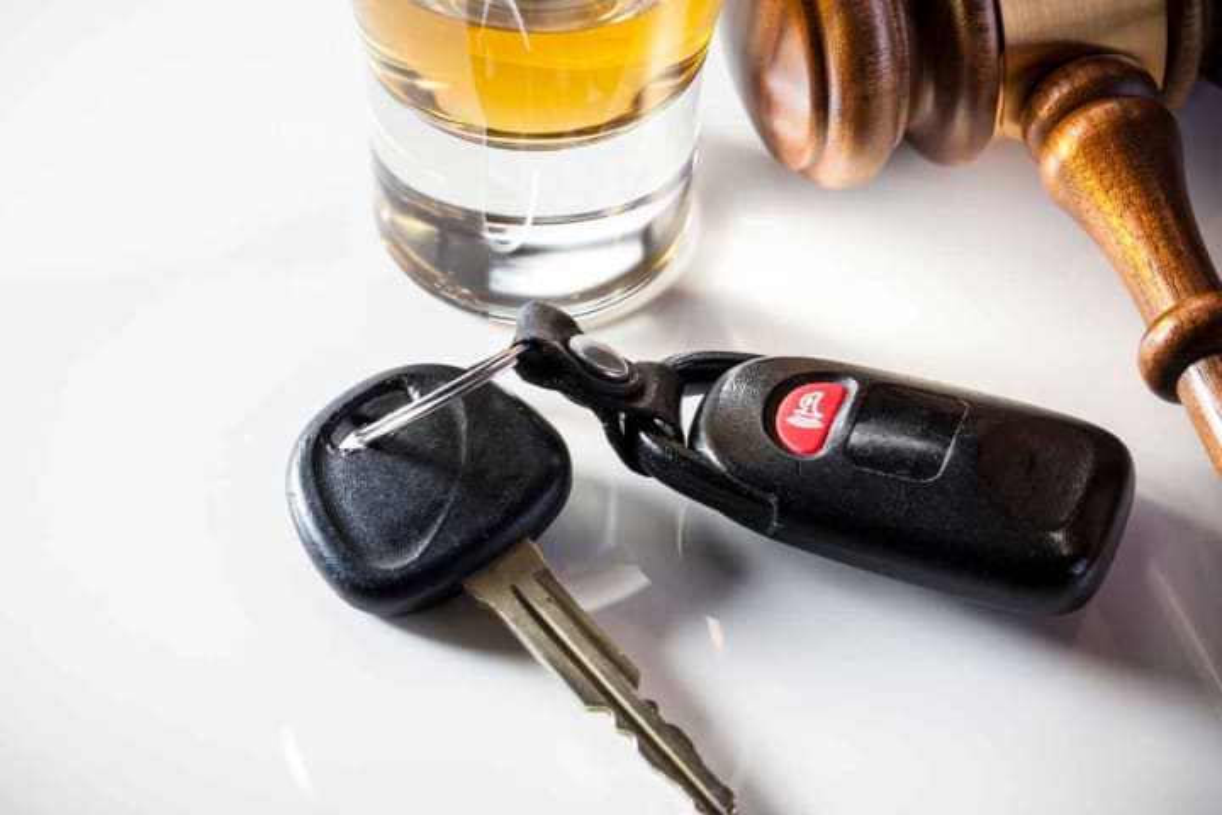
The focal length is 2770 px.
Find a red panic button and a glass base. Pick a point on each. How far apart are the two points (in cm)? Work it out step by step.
Red panic button: pixel (808, 416), depth ≈ 34.7 cm
Glass base: pixel (535, 250), depth ≈ 37.8 cm
Offset in the image plane ≈ 4.2 cm
Depth offset = 37.8 - 34.7 = 3.1 cm
Straight-line distance = √(offset in the image plane² + depth offset²) = √(4.2² + 3.1²) = 5.2 cm
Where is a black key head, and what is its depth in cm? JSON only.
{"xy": [421, 488], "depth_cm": 34.2}
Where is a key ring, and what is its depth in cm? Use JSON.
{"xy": [433, 399], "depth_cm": 34.4}
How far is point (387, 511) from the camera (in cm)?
34.0
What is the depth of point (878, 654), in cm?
34.4
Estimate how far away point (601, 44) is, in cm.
35.6
